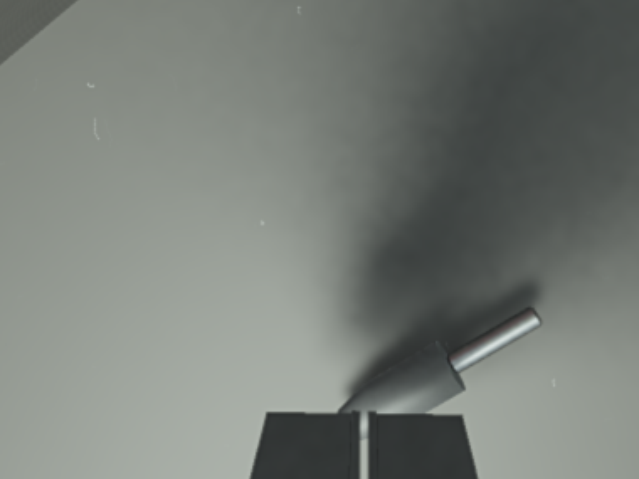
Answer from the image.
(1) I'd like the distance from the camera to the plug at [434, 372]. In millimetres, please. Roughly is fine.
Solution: 109 millimetres
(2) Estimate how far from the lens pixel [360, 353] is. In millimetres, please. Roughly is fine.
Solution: 121 millimetres
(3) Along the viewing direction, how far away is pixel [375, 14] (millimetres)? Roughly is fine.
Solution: 112 millimetres
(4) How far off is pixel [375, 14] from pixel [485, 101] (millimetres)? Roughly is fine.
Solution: 25 millimetres
